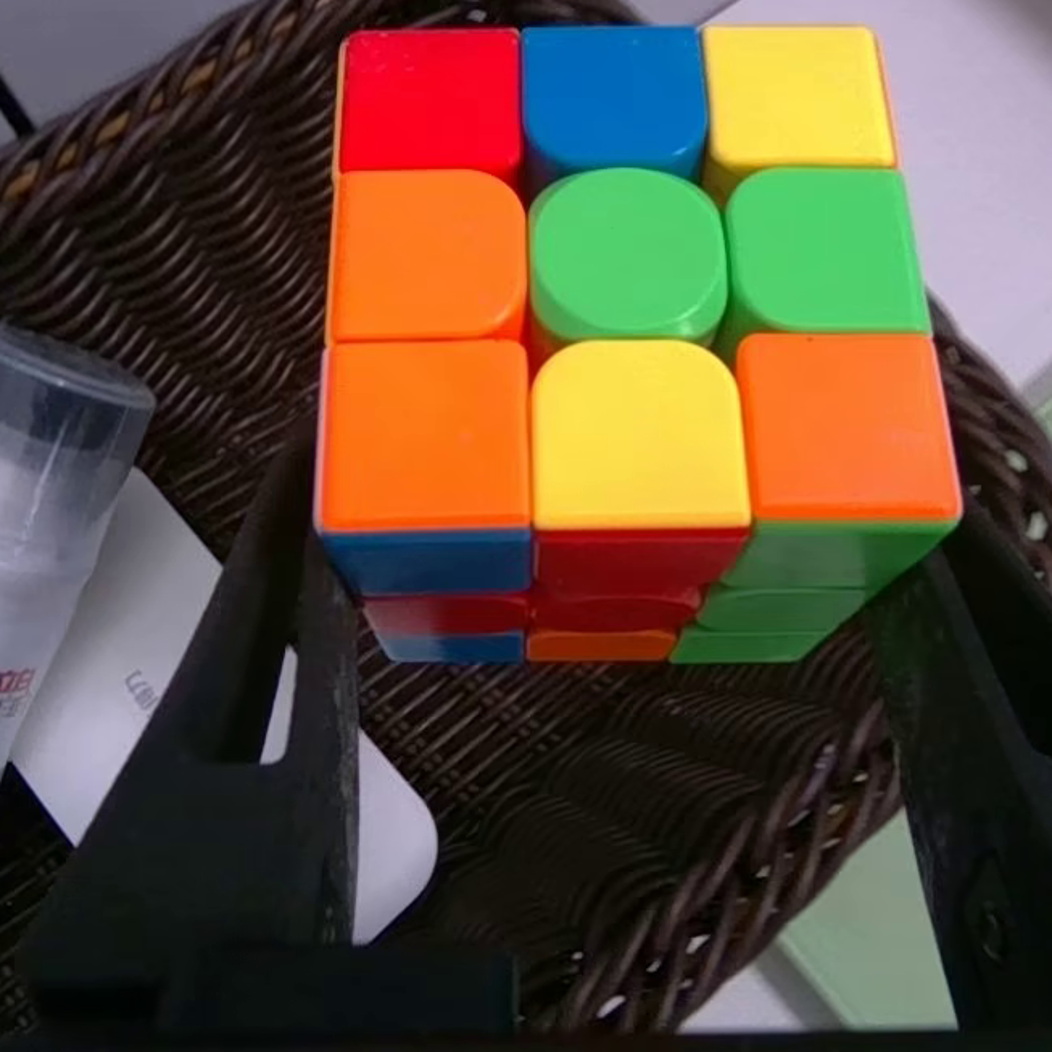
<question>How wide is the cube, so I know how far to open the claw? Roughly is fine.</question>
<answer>About 19 millimetres.</answer>
